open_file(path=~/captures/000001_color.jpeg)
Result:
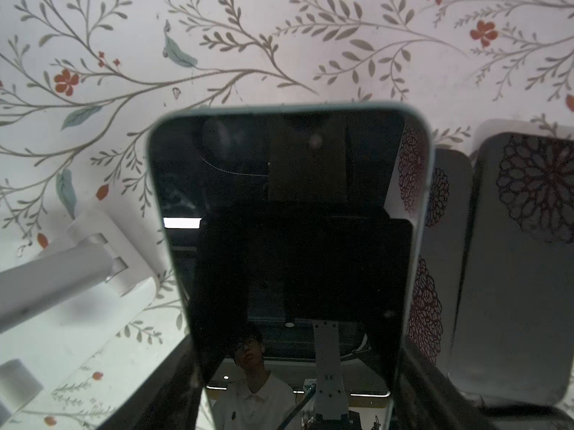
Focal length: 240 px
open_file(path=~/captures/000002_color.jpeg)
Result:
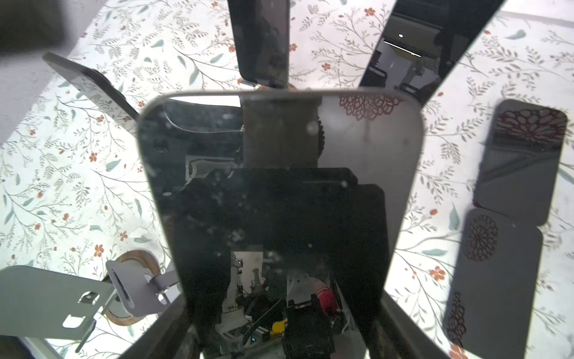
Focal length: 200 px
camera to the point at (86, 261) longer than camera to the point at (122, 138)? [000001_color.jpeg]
No.
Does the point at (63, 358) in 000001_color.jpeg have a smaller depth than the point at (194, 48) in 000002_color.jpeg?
Yes.
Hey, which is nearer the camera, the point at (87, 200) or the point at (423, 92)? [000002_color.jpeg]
The point at (423, 92).
